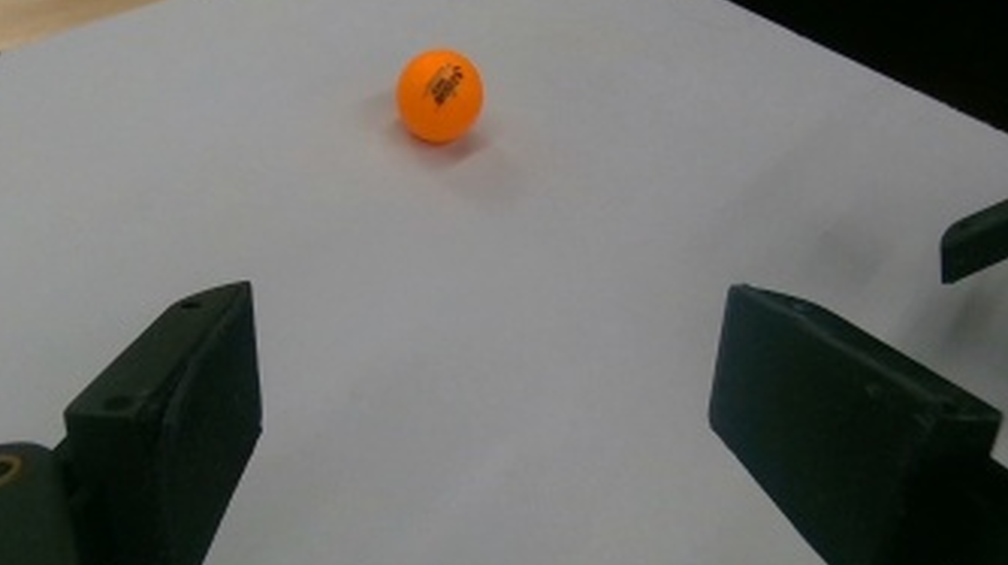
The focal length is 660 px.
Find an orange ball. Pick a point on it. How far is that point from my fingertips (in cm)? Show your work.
Where the fingertips would meet: pixel (477, 329), depth: about 11.2 cm
Orange ball: pixel (439, 83), depth: about 28.4 cm
Forward = object depth - fingertip depth = 28.4 - 11.2 = 17.2 cm
Right of the fingertips: about -0.1 cm
Down from the fingertips: about -10.3 cm
Distance = sqrt(forward^2 + right^2 + down^2) = sqrt(17.2^2 + (-0.1)^2 + (-10.3)^2) = 20.0 cm
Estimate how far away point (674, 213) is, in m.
0.304
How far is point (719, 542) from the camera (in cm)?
21.0
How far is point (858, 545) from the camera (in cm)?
7.5
